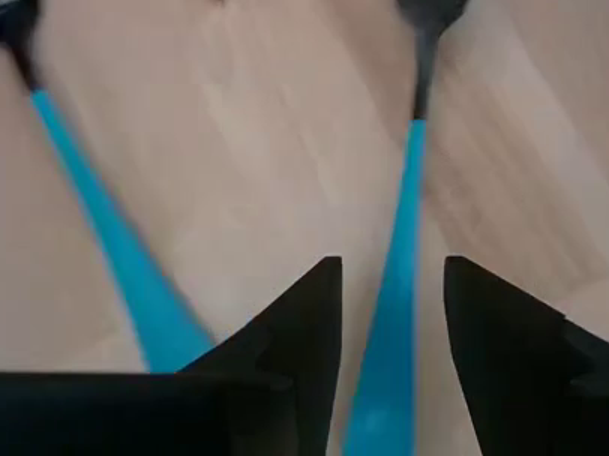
In the wrist camera image, does the gripper need to move up or down to point straight at the blue-handled metal fork at <414, 144>? Answer in a sentence. As shown by the wrist cam, the gripper reaches the blue-handled metal fork at <414, 144> in aim by moving up.
Along the gripper's pointing direction, would the blue-handled metal fork at <414, 144> lie beyond a 8.9 cm advance? Reply YES or NO. NO.
Give the horizontal offset in the image from the fingertips to the blue-handled metal fork at <414, 144>. Report lengths in centimeters. No need to be exact. Answer in a sentence. Measured left/right from the fingertips, the blue-handled metal fork at <414, 144> sits 1 cm right.
